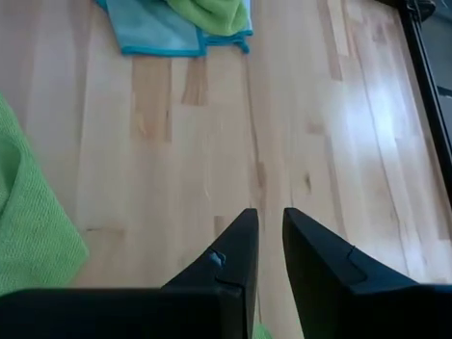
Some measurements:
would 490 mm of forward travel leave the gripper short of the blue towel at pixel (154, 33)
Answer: no
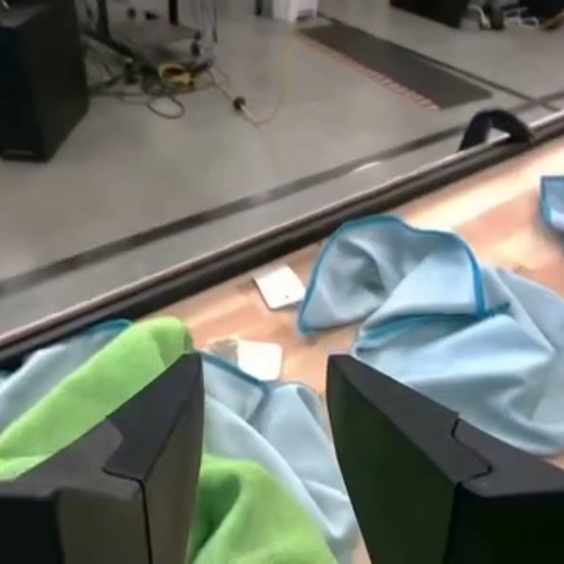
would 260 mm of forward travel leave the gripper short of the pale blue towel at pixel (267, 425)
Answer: no
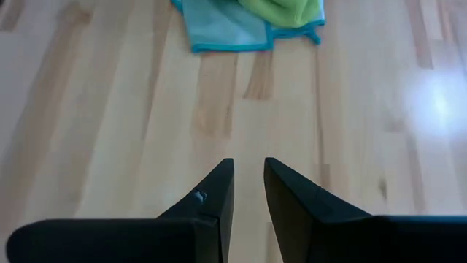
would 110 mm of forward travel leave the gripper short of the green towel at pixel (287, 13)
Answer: yes
